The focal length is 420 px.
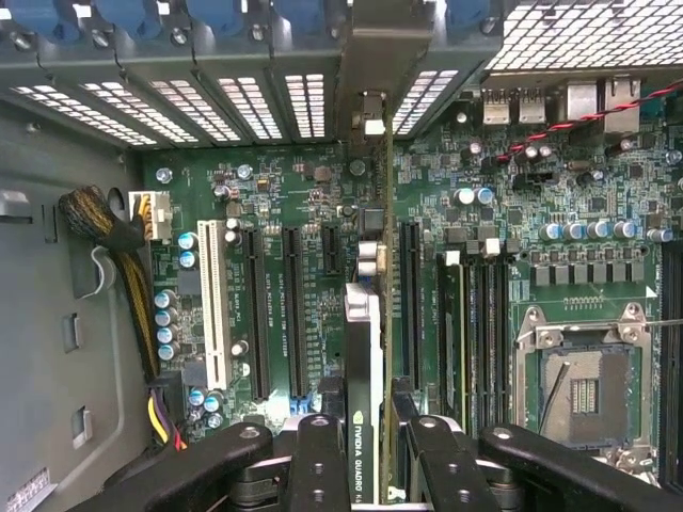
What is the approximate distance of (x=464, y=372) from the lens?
22.6 centimetres

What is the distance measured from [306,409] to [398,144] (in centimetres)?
14.7

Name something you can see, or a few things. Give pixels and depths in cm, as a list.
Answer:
- gpu (364, 395): 13.9 cm

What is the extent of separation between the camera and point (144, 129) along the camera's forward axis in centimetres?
17.7

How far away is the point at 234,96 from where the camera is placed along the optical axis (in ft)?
0.459

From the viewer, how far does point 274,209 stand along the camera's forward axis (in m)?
0.222

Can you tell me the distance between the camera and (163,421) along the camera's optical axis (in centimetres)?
18.9

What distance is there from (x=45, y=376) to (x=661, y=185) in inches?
11.87

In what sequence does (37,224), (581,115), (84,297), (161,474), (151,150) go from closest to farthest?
(161,474)
(37,224)
(84,297)
(581,115)
(151,150)

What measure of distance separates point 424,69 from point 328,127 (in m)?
0.072

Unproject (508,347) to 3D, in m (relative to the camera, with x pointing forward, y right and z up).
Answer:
(0.227, 0.091, -0.047)

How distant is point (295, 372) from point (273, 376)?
0.044 feet

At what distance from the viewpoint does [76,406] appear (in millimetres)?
165

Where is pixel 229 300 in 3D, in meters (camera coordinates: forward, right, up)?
(0.223, -0.058, -0.021)

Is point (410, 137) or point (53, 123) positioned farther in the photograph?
point (410, 137)

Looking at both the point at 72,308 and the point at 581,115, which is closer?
the point at 72,308

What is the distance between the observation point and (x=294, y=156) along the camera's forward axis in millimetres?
220

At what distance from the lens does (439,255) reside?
0.730 ft
